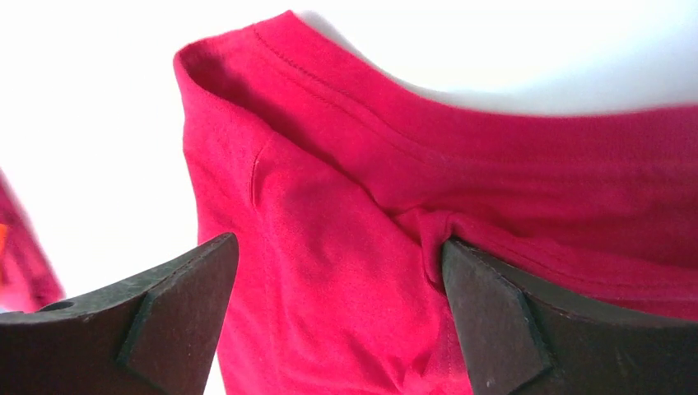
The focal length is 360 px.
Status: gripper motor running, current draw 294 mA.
> If the hand keeps moving straight where it points, how far until the fingertips are level with the spot @ (346,90) (cm)? Return JSON.
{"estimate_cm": 3}
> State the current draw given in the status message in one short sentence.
The gripper motor's current draw is 294 mA.
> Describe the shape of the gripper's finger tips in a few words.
Tapered with rounded ends
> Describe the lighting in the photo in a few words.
Bright, with a washed-out white background
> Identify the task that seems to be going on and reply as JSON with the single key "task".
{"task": "handling or folding a piece of fabric"}
